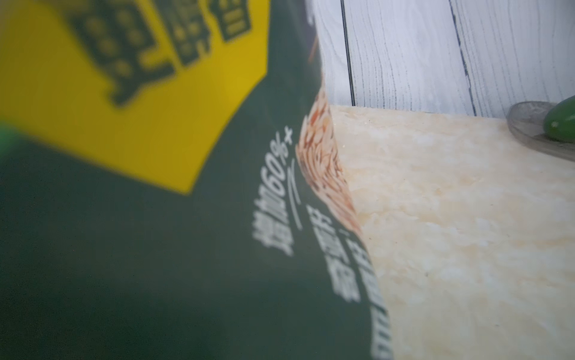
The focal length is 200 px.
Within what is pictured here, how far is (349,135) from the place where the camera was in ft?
1.081

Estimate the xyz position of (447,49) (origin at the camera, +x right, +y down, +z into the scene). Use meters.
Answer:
(0.271, -0.216, 0.335)

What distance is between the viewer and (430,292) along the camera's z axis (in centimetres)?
17.7

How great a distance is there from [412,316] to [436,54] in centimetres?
38.7

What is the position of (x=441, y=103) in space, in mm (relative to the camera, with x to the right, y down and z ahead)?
(286, -144, 367)

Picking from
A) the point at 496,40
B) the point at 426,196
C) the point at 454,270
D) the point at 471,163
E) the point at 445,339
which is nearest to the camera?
the point at 445,339

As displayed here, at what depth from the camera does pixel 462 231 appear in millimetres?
209

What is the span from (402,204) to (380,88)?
0.823 feet

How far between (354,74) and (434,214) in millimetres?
286

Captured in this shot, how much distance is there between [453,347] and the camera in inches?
5.99

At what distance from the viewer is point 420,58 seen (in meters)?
0.350

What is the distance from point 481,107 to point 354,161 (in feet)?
0.896

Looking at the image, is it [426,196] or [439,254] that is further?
[426,196]

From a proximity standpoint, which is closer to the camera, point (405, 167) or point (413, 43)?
point (405, 167)

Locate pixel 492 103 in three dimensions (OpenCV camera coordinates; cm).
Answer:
(36.1, -13.9, 34.9)

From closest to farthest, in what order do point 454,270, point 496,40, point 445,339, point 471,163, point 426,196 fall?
point 445,339 < point 454,270 < point 426,196 < point 471,163 < point 496,40

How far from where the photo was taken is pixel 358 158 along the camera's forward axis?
29.4cm

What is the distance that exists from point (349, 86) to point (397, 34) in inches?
4.09

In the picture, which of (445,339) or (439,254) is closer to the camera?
(445,339)

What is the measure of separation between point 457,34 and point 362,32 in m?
0.146

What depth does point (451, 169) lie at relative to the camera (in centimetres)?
26.4

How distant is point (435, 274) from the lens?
186 millimetres

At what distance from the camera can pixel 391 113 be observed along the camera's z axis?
0.361 metres
